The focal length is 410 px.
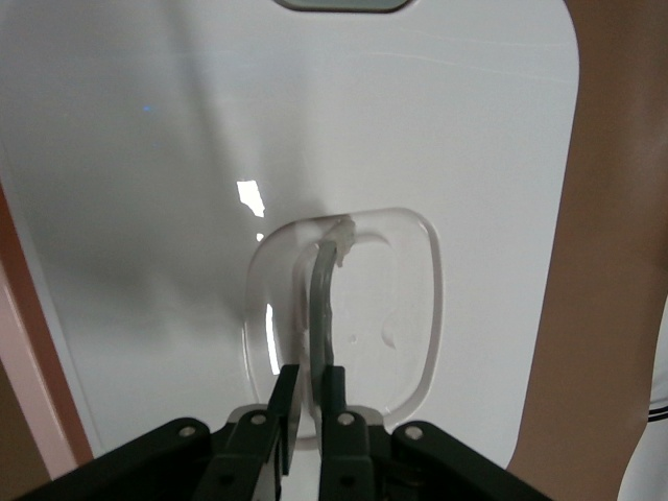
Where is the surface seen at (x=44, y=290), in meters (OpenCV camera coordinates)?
(-0.124, 0.015, 0.170)

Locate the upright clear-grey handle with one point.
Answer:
(321, 297)

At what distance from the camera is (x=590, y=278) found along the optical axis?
42.4 centimetres

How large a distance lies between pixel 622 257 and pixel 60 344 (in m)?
0.50

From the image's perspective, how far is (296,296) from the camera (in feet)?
0.60

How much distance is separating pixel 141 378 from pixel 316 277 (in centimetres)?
9.3

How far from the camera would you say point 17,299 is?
165 mm

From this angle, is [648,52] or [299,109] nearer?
[299,109]

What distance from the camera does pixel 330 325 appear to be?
15.9 cm

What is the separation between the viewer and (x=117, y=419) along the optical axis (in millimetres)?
198

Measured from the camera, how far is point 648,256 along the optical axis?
439 mm

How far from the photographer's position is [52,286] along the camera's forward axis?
17.0cm

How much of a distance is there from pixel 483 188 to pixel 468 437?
0.692 feet

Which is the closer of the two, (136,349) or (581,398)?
(136,349)

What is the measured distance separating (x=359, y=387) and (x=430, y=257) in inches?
3.17

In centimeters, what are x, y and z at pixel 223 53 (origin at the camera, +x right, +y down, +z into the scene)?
(-4.1, -7.4, 14.7)

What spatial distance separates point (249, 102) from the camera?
0.16 metres

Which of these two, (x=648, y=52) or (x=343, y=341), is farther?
(x=648, y=52)
